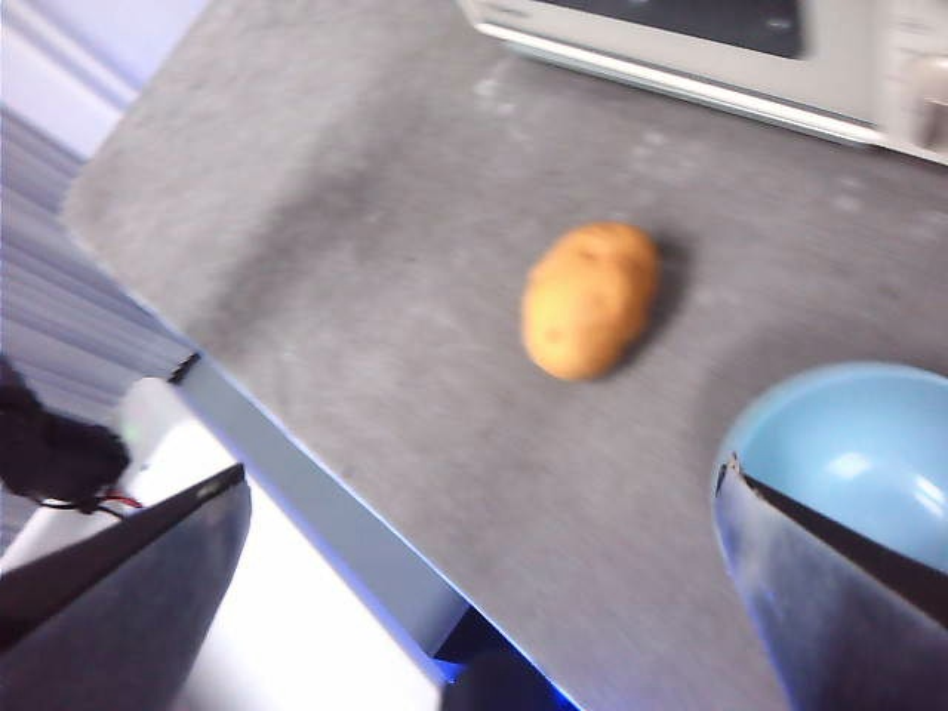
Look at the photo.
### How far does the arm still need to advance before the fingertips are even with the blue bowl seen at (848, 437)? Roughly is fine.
about 163 mm

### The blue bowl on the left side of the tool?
no

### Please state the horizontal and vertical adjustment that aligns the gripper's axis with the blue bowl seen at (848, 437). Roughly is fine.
right by 170 mm, down by 78 mm

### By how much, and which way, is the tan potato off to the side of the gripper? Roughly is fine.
right by 56 mm

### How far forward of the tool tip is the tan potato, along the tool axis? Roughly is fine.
about 225 mm

